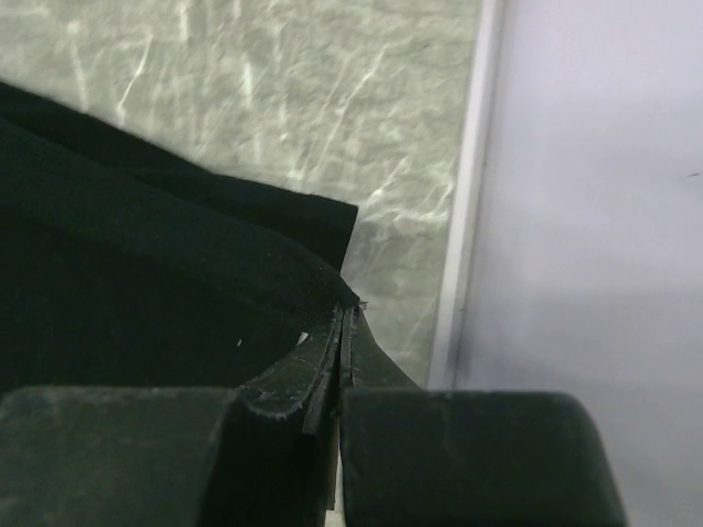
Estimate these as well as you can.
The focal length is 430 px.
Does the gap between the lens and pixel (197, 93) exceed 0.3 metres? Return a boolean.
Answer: False
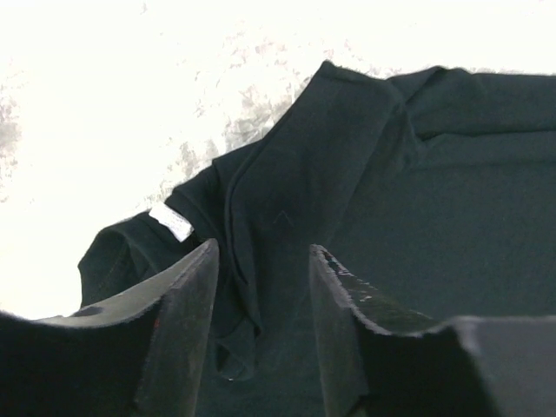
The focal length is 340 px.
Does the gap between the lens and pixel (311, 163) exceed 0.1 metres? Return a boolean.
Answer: True
